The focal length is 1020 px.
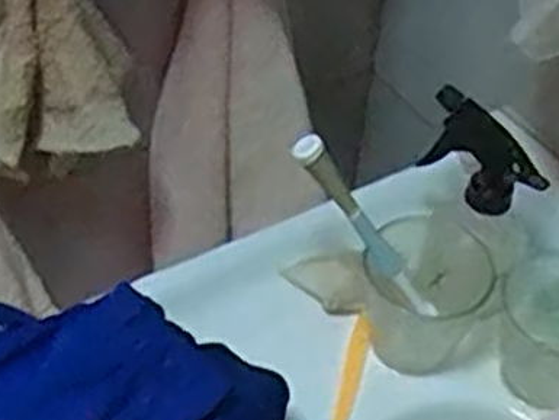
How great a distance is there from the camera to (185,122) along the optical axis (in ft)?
2.53

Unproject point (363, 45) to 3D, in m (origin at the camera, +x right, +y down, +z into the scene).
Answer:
(0.072, -0.141, 0.873)

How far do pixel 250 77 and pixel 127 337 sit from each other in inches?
9.85

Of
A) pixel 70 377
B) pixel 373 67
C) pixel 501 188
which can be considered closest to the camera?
pixel 70 377

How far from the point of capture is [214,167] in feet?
2.57

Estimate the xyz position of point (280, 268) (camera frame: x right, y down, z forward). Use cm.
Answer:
(0.1, 4.0, 70.2)

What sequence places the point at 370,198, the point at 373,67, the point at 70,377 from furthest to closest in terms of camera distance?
the point at 373,67 → the point at 370,198 → the point at 70,377

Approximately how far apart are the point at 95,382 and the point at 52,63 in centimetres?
23.6

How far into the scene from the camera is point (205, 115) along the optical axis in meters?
0.76

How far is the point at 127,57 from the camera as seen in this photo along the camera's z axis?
0.73 metres

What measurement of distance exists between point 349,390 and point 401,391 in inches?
1.42

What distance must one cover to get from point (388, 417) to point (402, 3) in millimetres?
355

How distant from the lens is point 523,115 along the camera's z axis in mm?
765

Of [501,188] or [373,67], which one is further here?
[373,67]

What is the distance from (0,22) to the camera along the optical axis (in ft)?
2.15

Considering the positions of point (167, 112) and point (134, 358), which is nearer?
point (134, 358)

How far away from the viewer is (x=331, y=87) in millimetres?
881

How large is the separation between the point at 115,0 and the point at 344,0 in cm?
22.0

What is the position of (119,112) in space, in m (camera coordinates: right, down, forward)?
(-0.108, -0.066, 0.696)

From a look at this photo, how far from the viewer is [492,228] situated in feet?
2.25

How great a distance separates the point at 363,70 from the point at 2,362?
45.9 centimetres

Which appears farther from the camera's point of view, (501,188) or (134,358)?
(501,188)

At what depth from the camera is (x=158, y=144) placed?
798 mm
